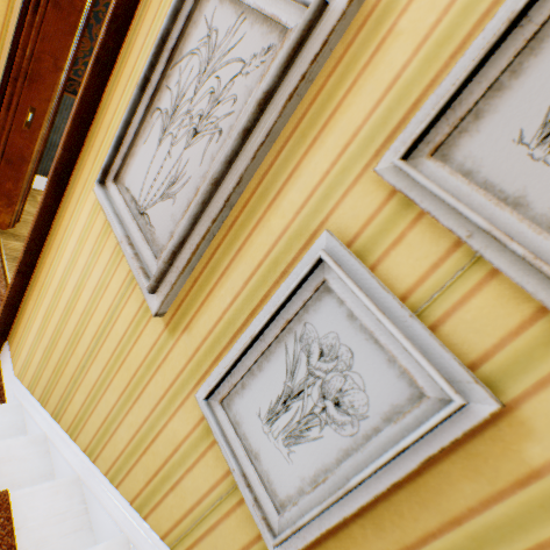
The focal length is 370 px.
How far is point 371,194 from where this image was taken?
30.7 inches

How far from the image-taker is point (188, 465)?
105cm

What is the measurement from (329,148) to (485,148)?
12.6 inches

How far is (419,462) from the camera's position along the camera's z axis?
642mm

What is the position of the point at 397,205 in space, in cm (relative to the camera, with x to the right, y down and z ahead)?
(23, -13, 74)

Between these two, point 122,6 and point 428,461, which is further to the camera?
point 122,6

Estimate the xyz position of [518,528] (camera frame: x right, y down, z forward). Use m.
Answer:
(0.36, 0.38, 0.57)

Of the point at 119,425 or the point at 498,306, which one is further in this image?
the point at 119,425

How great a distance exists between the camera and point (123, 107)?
1546mm

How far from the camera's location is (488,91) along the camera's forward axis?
65 cm

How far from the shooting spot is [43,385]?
72.1 inches

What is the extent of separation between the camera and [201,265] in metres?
1.11

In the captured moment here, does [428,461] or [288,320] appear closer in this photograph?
[428,461]

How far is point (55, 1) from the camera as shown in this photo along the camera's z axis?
8.12 ft

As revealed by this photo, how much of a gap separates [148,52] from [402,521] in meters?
1.69

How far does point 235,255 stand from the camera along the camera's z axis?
3.34 feet

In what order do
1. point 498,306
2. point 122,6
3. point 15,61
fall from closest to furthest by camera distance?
point 498,306 < point 122,6 < point 15,61

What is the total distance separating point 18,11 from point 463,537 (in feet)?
13.7

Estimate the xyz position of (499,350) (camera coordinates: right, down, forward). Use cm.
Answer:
(35, 12, 61)

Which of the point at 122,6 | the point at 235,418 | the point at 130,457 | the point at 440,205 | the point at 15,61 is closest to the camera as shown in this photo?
the point at 440,205

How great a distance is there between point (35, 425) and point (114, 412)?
843 mm

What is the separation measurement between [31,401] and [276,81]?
2.00 m
